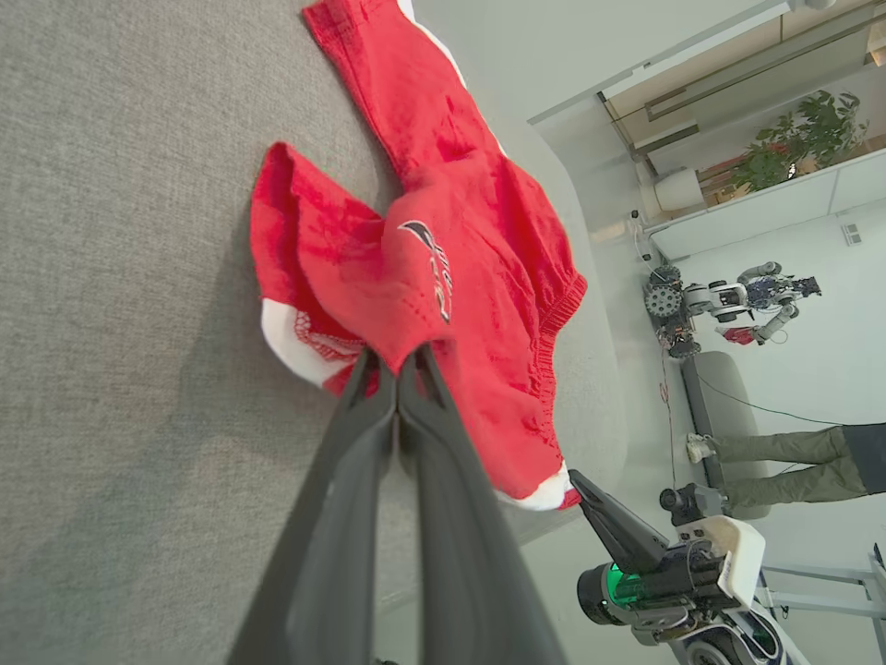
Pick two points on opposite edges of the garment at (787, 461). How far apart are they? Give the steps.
Physical size ≈ 34.0 cm
Edge pixels: (785, 433), (790, 501)
Size in pixels = sqrt((790 - 785)^2 + (501 - 433)^2) = 68 px
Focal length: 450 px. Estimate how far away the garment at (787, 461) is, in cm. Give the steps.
Distance = focal length * physical size / size in pixels = 450 * 34.0 / 68 = 225.0 cm
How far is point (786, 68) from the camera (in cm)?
280.8
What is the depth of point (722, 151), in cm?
335.0
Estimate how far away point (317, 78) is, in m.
0.220
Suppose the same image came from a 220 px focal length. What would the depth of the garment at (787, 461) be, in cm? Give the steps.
Distance = focal length * physical size / size in pixels = 220 * 34.0 / 68 = 110.0 cm
